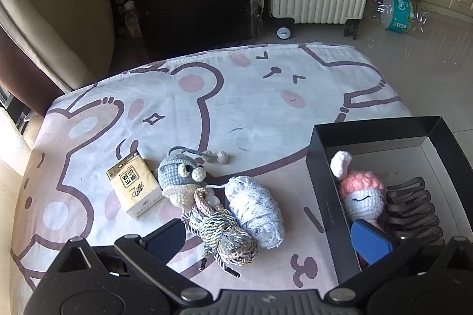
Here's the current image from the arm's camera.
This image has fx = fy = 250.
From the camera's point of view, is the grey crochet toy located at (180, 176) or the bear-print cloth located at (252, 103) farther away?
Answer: The bear-print cloth.
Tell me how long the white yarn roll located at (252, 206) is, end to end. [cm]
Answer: 8.3 cm.
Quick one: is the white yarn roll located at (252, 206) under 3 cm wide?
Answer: Nope.
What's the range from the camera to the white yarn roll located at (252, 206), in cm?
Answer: 24.2 cm.
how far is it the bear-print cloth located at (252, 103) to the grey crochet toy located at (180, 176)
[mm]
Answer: 177 mm.
